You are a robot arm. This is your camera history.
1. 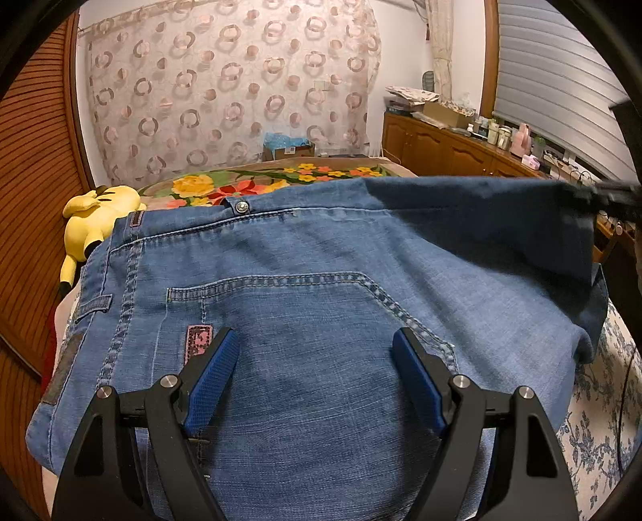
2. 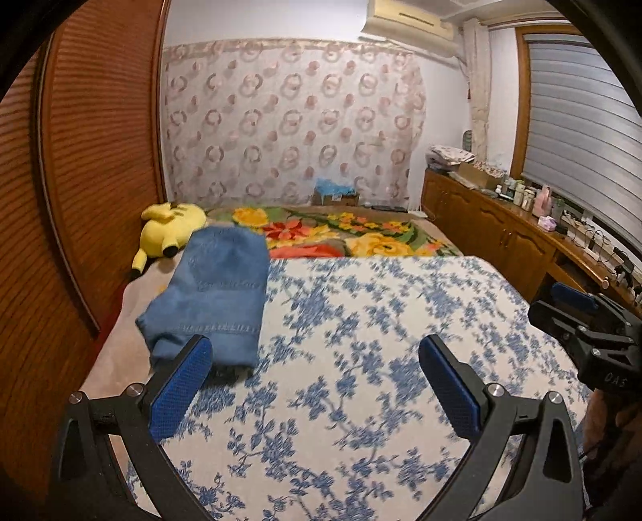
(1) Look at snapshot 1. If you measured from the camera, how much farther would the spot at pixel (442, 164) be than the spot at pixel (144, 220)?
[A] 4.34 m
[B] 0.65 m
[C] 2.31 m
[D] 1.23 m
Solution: [D] 1.23 m
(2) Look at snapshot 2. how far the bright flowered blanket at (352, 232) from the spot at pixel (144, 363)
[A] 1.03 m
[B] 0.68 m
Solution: [A] 1.03 m
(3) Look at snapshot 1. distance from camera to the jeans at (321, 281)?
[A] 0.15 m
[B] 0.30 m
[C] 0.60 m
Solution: [A] 0.15 m
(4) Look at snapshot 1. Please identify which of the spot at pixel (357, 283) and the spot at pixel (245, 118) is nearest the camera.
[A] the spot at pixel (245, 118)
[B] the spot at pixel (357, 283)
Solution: [B] the spot at pixel (357, 283)
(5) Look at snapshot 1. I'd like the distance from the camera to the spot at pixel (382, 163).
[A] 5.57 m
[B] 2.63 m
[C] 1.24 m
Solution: [C] 1.24 m
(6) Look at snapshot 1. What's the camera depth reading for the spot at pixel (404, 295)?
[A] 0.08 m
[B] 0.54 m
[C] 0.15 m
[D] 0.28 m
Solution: [C] 0.15 m
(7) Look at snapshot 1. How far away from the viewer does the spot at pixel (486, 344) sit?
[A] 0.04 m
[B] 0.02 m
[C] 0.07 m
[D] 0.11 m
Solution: [D] 0.11 m
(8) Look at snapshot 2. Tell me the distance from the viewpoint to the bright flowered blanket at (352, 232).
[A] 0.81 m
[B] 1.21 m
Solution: [B] 1.21 m
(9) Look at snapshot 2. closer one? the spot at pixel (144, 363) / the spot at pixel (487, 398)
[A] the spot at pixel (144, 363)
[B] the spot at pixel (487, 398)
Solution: [B] the spot at pixel (487, 398)
